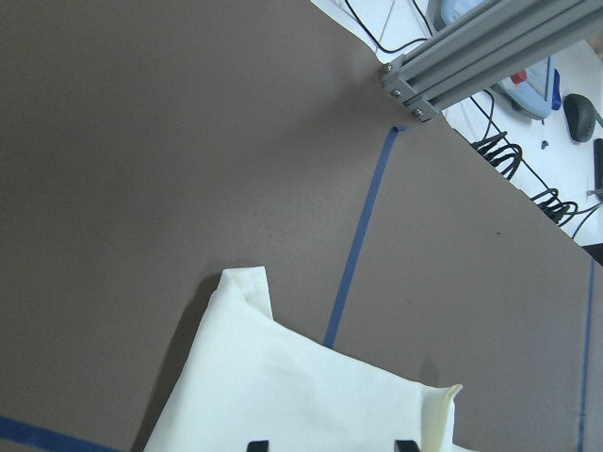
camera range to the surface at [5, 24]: 25.9 cm
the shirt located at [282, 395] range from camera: 31.0 cm
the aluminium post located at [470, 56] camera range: 37.2 cm
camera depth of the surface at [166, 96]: 30.8 cm
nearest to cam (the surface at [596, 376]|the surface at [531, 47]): the surface at [531, 47]
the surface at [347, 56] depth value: 41.9 cm
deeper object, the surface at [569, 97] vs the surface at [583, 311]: the surface at [569, 97]
